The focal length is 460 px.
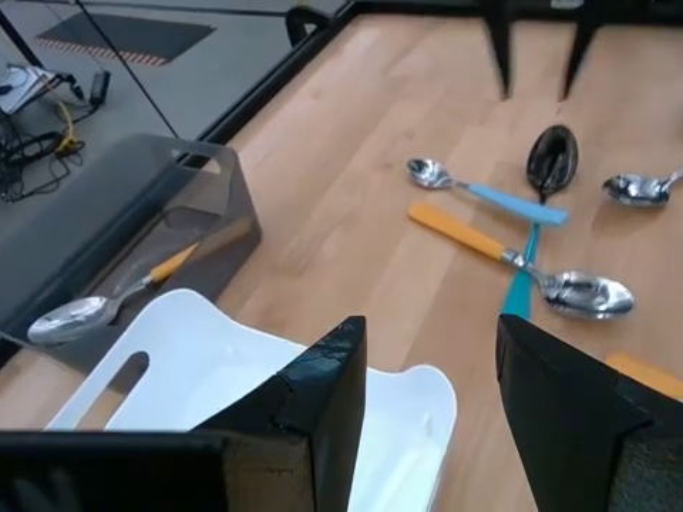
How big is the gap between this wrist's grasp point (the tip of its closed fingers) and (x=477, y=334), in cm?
21.9

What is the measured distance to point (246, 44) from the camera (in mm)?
2708

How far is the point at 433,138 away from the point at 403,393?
299 mm

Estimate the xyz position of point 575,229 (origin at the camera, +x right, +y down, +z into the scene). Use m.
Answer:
(0.186, -0.021, 0.351)

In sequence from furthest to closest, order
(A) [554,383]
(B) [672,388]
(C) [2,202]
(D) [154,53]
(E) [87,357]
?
(D) [154,53], (C) [2,202], (E) [87,357], (B) [672,388], (A) [554,383]

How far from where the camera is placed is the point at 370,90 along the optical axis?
21.67 inches

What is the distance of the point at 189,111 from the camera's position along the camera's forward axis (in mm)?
2308

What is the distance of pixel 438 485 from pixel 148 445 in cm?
25.5

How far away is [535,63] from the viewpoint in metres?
0.517

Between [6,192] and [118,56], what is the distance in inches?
47.12

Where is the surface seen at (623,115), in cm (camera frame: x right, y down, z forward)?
(27.5, -13.7, 42.5)

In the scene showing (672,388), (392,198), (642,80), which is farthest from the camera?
(642,80)

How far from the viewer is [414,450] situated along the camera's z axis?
0.268m

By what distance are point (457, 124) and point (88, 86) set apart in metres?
2.882

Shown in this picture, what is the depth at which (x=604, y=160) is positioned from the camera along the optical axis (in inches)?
15.47

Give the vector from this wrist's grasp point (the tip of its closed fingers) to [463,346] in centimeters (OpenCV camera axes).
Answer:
(6.4, 4.2, 20.1)

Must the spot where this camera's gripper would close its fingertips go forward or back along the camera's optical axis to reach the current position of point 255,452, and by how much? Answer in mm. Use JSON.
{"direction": "back", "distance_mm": 66}

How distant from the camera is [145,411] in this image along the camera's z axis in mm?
292

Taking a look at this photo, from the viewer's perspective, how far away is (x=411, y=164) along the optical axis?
0.431m

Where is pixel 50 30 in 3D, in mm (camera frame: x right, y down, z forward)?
(-2083, -1623, 3500)

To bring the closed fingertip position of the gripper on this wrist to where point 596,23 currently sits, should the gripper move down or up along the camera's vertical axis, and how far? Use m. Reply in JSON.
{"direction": "up", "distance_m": 0.147}

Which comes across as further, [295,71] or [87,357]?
[295,71]

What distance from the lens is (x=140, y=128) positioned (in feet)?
7.678

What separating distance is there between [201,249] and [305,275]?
0.083 metres

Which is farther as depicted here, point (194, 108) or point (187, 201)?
point (194, 108)

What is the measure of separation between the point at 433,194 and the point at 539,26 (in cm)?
33.3

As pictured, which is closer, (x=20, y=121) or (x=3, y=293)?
(x=3, y=293)
